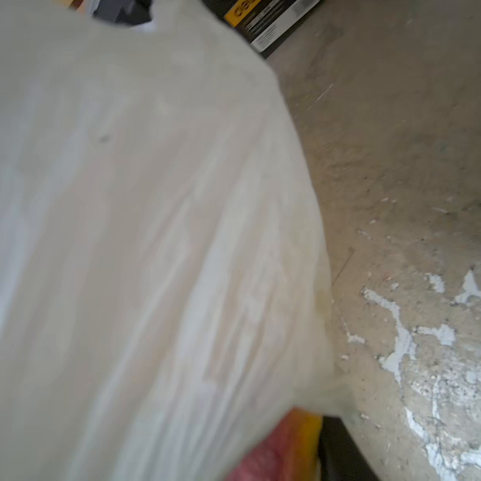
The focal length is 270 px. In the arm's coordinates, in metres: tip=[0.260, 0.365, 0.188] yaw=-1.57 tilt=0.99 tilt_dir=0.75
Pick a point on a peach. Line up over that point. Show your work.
Peach: at (278, 449)
Spot straight below the gripper: (404, 340)
Gap right in the image: about 0.026 m, ignoring height (the point only appears left of the landing spot because of the viewpoint)
Gap up in the image: about -0.004 m
Image right, in the arm's axes = (cos(yaw), sin(yaw)) = (cos(-1.57), sin(-1.57)) = (0.001, -1.000)
Image up, in the arm's axes = (-sin(yaw), cos(yaw)) = (1.000, 0.001)
Move = gap right * image right + gap up * image up = 0.026 * (0.001, -1.000) + (-0.004) * (1.000, 0.001) = (-0.004, -0.026) m
New position = tip + move = (0.260, 0.365) + (-0.004, -0.026) = (0.256, 0.339) m
Distance to move = sqrt((-0.004)^2 + (-0.026)^2) = 0.026 m
Lined up already (within 0.02 m)? 0.026 >= 0.02, so no
